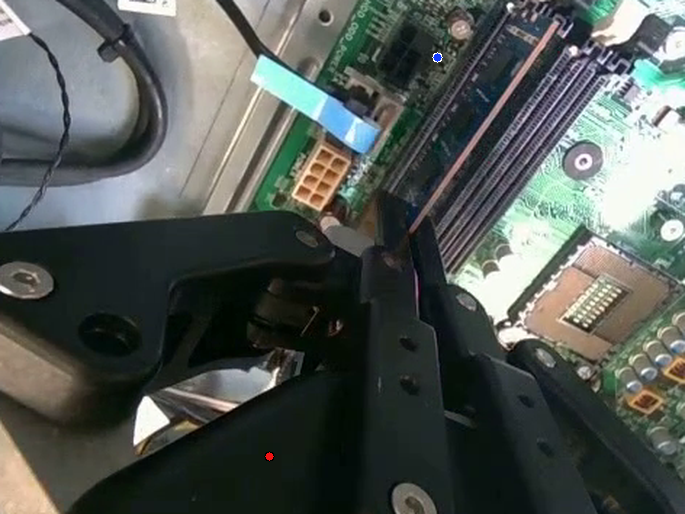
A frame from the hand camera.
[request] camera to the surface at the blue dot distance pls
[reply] Maybe 15.1 cm.
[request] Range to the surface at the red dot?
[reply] I'd estimate 7.1 cm.
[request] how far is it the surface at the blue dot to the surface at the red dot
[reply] Close to 11.7 cm.
